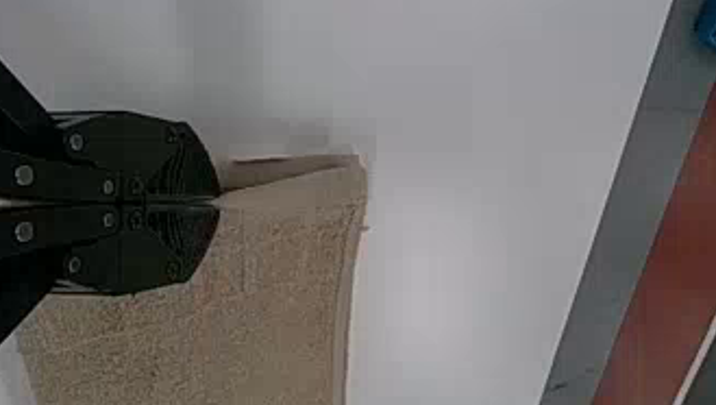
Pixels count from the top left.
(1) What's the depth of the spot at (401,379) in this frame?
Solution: 36.7 cm
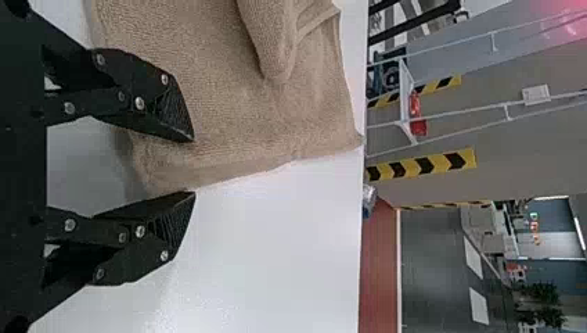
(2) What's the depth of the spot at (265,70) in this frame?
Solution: 26.9 cm
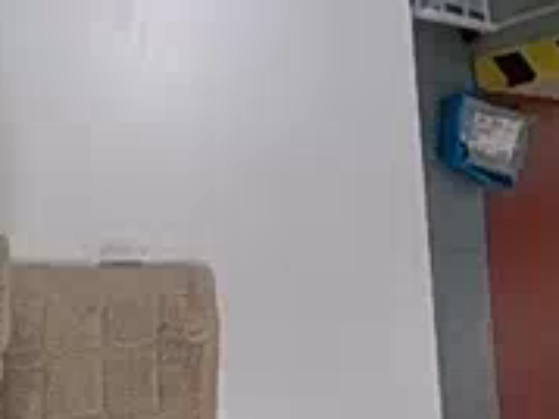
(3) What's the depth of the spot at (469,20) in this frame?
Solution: 201.9 cm
